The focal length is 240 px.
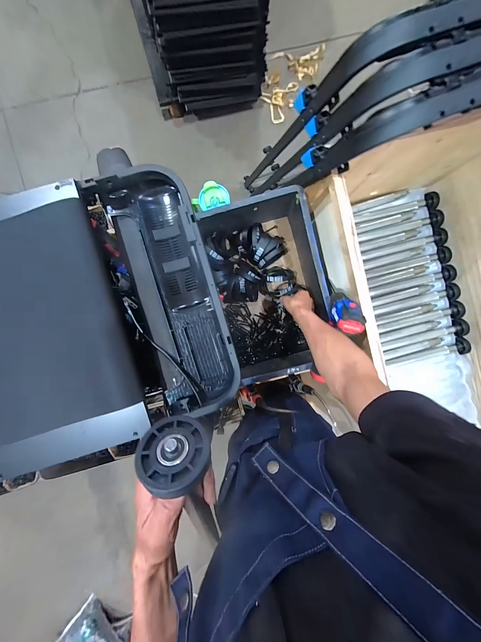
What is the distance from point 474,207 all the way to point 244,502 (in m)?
1.136

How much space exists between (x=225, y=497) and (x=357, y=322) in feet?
1.418

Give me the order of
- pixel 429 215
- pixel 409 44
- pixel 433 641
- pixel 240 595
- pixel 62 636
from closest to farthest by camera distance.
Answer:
1. pixel 433 641
2. pixel 240 595
3. pixel 409 44
4. pixel 429 215
5. pixel 62 636

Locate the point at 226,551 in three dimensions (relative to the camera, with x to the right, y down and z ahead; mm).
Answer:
(-22, 380, 399)

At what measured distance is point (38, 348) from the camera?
1.146 metres

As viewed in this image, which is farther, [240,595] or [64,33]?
[64,33]

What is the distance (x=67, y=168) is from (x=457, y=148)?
175.6 centimetres

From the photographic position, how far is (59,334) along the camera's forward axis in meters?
1.201

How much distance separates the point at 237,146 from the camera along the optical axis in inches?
50.62

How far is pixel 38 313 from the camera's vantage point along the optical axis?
1.084 metres

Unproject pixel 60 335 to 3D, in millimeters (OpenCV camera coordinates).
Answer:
(-896, 75, 1203)

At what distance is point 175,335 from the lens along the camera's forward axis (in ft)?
1.620

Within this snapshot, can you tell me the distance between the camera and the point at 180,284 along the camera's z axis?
0.507 metres

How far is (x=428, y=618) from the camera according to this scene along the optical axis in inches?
5.54

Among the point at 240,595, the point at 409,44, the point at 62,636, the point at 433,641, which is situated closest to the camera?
the point at 433,641

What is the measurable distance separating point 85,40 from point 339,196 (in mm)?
1811

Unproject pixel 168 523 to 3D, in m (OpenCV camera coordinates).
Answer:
(-0.070, 0.197, 0.235)

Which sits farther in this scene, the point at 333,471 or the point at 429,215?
the point at 429,215

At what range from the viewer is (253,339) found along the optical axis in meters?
0.800

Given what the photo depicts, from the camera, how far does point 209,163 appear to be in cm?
138.6

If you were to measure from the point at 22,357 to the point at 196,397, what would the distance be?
1.110 metres

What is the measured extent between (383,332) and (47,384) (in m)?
1.591
